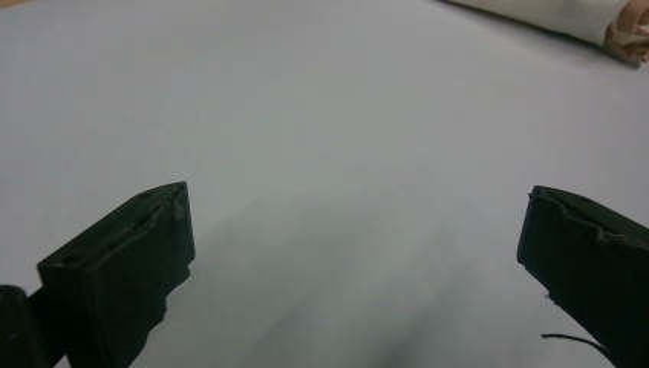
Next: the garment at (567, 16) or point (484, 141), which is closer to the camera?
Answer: point (484, 141)
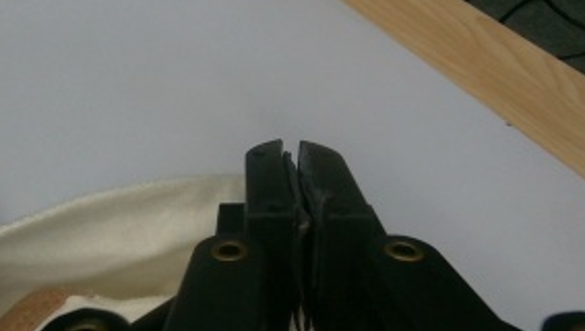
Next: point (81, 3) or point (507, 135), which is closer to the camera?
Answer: point (507, 135)
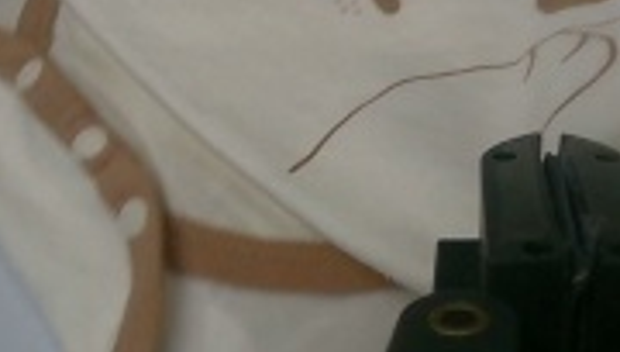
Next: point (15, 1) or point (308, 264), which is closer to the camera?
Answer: point (308, 264)
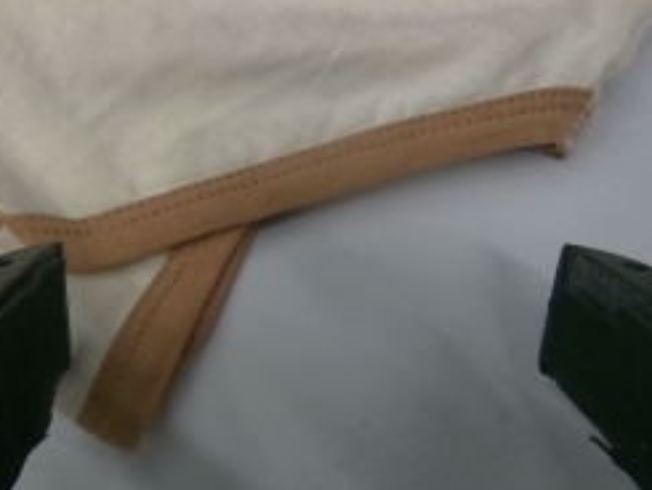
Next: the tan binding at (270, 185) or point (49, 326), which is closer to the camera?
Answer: point (49, 326)
